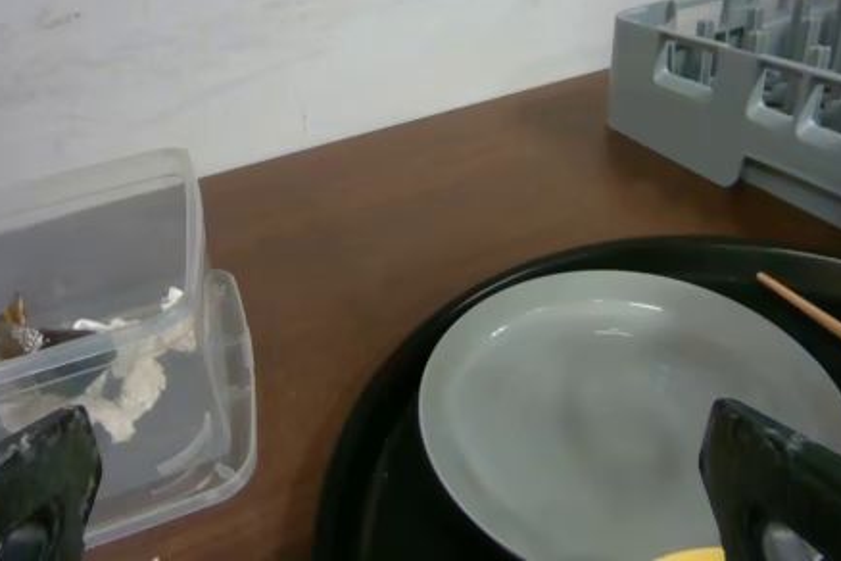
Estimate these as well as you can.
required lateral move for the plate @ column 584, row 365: Right
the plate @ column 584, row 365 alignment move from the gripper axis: 0.097 m to the right, 0.146 m down
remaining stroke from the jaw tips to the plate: 0.194 m
